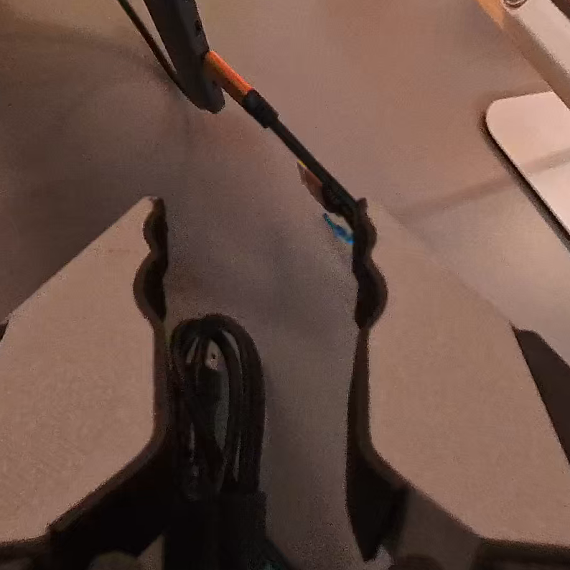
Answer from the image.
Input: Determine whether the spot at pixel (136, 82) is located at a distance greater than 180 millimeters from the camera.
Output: Yes
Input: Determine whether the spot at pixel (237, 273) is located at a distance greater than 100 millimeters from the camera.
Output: Yes
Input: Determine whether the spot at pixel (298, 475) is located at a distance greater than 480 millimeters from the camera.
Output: No
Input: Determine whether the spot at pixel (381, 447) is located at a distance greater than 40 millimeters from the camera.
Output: Yes
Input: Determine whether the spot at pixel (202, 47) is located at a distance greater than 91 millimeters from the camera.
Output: Yes
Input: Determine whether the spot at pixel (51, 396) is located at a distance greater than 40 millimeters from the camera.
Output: Yes
